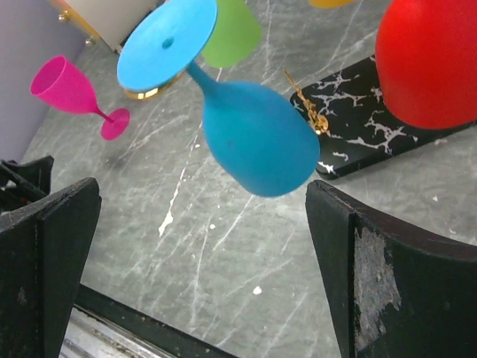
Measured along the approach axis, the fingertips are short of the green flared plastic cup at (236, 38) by 277 millimeters.
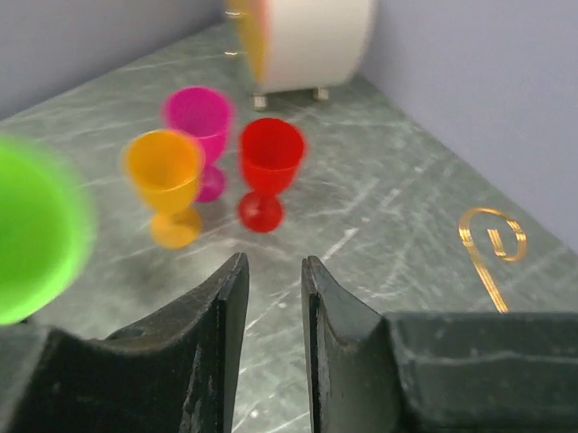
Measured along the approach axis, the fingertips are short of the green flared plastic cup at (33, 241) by 28 millimeters.
